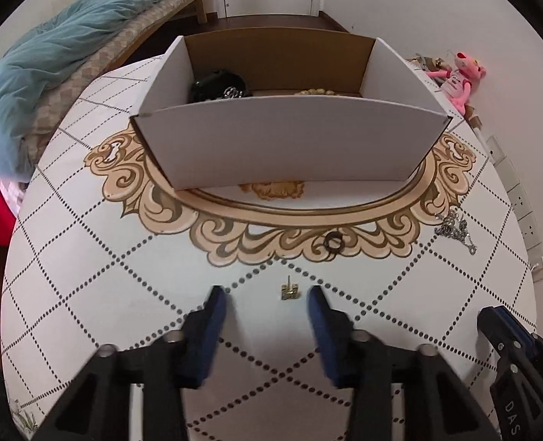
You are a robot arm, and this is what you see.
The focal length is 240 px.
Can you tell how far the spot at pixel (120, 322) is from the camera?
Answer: Approximately 12 centimeters.
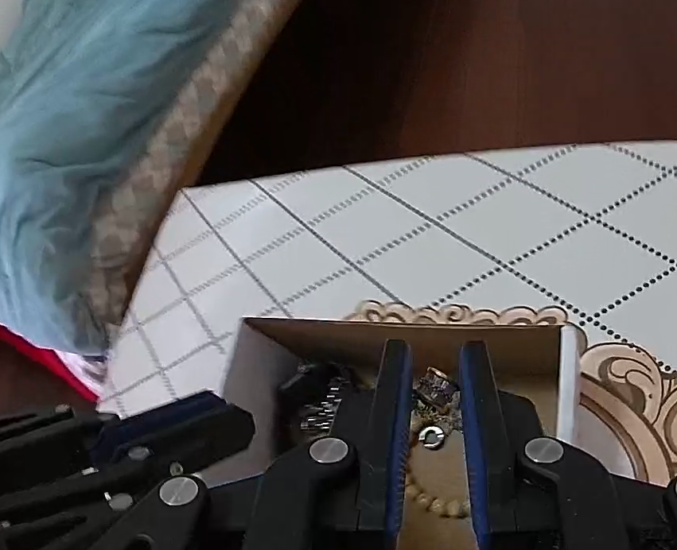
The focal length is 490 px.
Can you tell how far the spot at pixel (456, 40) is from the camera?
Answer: Approximately 112 centimeters.
